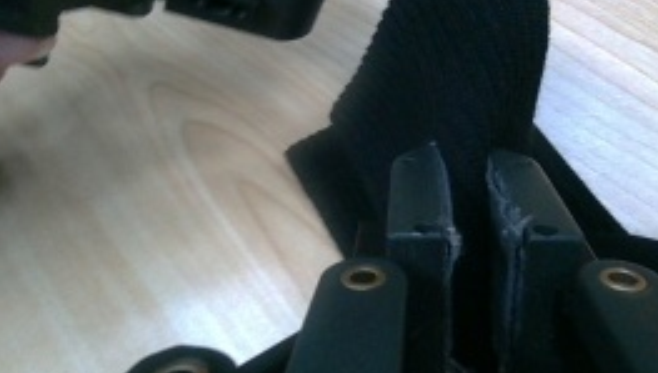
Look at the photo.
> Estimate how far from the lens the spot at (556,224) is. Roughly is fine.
approx. 74 mm
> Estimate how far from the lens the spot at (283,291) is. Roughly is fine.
approx. 177 mm
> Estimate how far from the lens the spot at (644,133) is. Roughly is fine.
approx. 157 mm
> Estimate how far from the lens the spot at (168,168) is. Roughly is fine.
approx. 213 mm
